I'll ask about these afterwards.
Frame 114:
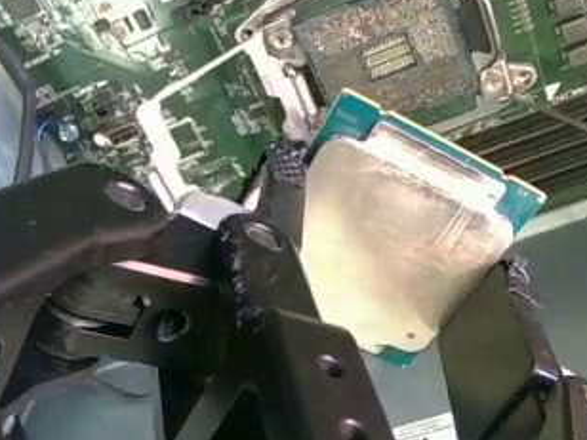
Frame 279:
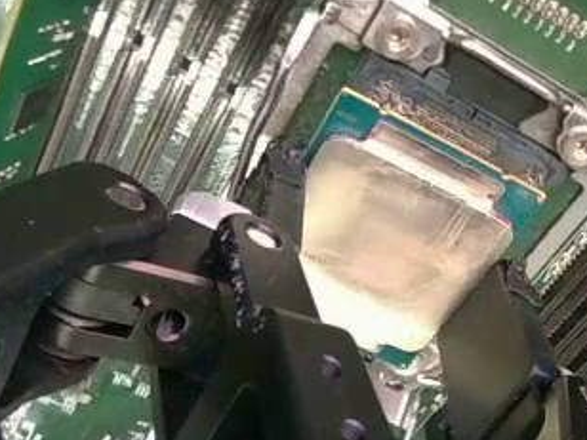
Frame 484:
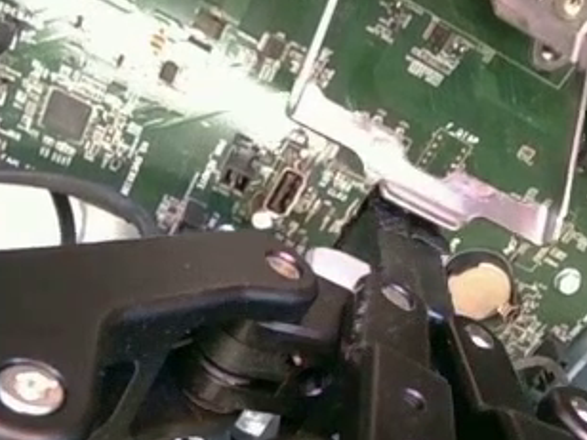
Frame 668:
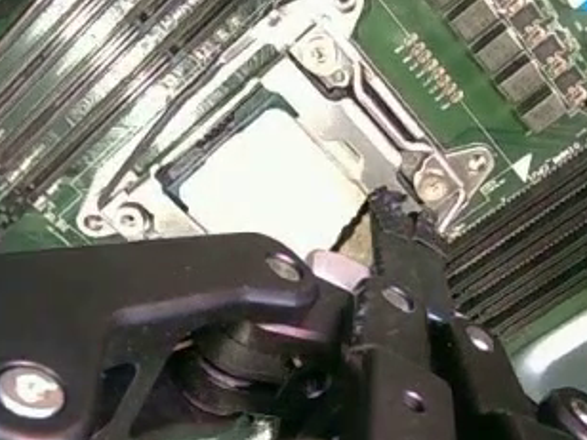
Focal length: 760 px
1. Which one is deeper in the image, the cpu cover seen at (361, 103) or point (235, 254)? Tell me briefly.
The farther one is the cpu cover seen at (361, 103).
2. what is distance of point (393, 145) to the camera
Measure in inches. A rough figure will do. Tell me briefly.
Approximately 8 inches.
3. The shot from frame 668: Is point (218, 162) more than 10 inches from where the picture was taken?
No.
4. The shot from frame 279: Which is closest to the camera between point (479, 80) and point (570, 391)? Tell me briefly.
The closer one is point (570, 391).
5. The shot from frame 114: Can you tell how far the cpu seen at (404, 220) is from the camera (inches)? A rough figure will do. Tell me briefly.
The camera is 6 inches from the cpu seen at (404, 220).
